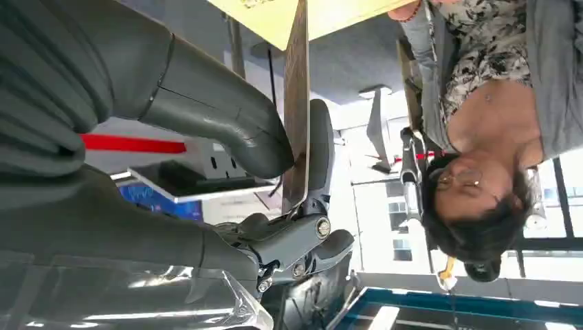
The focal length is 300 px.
Distance of pixel (337, 215) from the lens? Give it in meters. Roughly is fine. Reply in plain English.
The camera is separated from pixel (337, 215) by 5.8 meters.
Pixel (164, 161) is how far from the camera? Give it in meters. Roughly is fine. Reply in plain English.
The estimated depth of pixel (164, 161) from the camera is 1.2 meters.
What's the distance between pixel (164, 161) and pixel (337, 215)? Give it in meters. Roughly is fine. Reply in plain English.
A string stretched from pixel (164, 161) to pixel (337, 215) would measure 4.9 meters.
What's the distance from my viewpoint to pixel (358, 254)? Give it in meters. Roughly is fine. Reply in plain English.
In camera coordinates, pixel (358, 254) has a depth of 6.1 meters.
